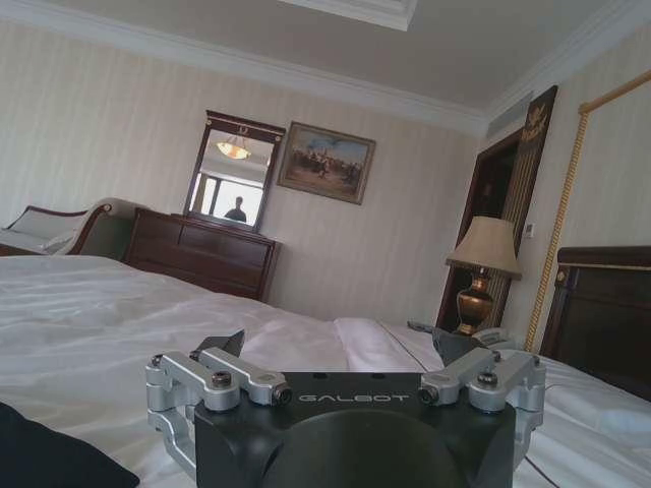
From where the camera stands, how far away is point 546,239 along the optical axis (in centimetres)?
218.6

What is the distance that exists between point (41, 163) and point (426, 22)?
3.541 meters

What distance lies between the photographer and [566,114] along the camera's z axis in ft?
7.614

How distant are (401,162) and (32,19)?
368.3 centimetres

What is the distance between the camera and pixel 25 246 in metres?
2.966

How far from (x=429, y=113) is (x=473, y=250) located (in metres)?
1.892

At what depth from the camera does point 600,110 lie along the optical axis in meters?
1.991

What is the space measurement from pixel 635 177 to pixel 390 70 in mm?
2185

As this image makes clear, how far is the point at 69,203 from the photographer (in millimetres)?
3675

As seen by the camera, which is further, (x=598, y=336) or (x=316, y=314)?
(x=316, y=314)

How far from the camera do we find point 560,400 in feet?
3.646

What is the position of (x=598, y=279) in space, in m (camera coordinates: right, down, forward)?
(1.169, 0.134, 1.662)

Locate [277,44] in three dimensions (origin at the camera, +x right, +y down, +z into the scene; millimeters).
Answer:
(-368, -1713, 3335)

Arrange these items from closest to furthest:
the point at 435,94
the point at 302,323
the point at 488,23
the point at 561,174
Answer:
1. the point at 302,323
2. the point at 561,174
3. the point at 488,23
4. the point at 435,94

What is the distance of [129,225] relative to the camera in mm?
3300

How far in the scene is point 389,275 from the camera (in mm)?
3687

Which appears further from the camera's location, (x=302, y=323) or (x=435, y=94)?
(x=435, y=94)

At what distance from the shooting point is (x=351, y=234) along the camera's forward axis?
3690 mm

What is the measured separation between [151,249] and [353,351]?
251.7cm

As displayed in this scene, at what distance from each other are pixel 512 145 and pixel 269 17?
207.8 centimetres

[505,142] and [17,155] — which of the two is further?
[17,155]

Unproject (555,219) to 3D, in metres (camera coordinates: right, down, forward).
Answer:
(1.272, -0.153, 2.142)

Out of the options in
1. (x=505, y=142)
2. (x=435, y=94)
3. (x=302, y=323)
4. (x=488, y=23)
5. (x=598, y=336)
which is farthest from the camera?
(x=435, y=94)
